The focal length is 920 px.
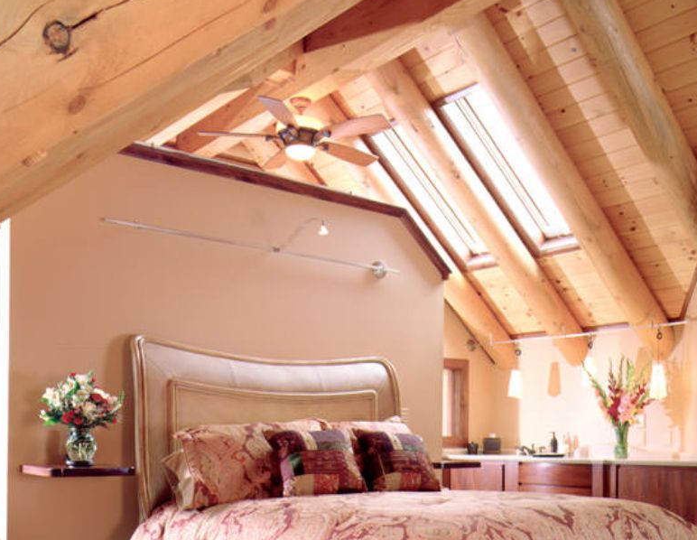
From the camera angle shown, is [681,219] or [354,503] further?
[681,219]

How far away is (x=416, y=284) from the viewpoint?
5.79 meters

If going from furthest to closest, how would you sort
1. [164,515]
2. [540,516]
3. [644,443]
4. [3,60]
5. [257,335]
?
[644,443] → [257,335] → [164,515] → [540,516] → [3,60]

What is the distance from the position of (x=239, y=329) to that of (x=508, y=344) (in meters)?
3.64

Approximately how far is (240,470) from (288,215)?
65.3 inches

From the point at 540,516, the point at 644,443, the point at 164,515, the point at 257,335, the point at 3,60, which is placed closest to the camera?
the point at 3,60

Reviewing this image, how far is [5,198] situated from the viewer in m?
1.47

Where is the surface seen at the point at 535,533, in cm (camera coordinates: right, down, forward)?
(64, 89, 309)

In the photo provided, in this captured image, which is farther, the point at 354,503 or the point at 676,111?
the point at 676,111

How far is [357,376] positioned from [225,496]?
1459mm

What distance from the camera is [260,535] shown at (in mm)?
3439

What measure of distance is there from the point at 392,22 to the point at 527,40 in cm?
114

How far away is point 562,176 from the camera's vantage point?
5846 millimetres

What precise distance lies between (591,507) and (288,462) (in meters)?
1.39

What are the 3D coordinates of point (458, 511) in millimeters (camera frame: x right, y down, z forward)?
(383, 843, 3198)

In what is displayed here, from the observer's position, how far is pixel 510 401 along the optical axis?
8015 millimetres

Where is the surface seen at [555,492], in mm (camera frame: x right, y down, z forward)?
(1528, 1643, 6713)

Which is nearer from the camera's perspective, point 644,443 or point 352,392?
point 352,392

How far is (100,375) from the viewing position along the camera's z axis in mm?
4457

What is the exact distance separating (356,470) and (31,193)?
288cm

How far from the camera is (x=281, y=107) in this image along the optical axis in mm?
4714

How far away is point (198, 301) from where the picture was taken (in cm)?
481

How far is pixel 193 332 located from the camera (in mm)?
4772
